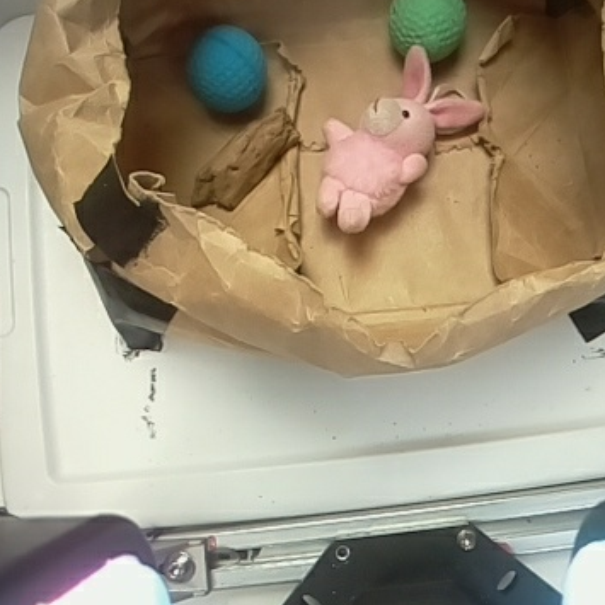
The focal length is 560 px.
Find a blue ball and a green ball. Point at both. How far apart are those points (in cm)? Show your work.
Blue ball: at (227, 65), depth ≈ 26.2 cm
Green ball: at (428, 14), depth ≈ 26.5 cm
Difference in the image plane ≈ 10.0 cm
Depth difference = 26.5 - 26.2 = 0.3 cm
Distance = sqrt(difference in the image plane^2 + depth difference^2) = sqrt(10.0^2 + 0.3^2) = 10.0 cm
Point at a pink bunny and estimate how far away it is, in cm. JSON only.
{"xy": [372, 162], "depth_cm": 26.6}
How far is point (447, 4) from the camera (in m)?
0.27
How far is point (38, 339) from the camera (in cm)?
29.0
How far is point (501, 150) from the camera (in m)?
0.29
